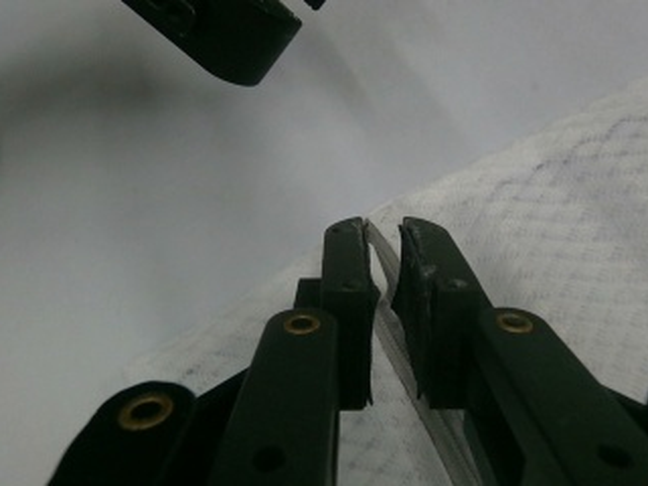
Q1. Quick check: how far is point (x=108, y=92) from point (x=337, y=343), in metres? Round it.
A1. about 0.20 m

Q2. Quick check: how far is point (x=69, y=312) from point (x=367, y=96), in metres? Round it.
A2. about 0.13 m

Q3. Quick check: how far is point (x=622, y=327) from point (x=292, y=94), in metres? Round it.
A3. about 0.14 m

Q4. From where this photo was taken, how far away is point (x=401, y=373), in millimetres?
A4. about 104 mm

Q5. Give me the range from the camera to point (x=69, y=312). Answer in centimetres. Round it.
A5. about 16 cm

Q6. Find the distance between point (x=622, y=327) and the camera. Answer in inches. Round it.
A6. about 4 in

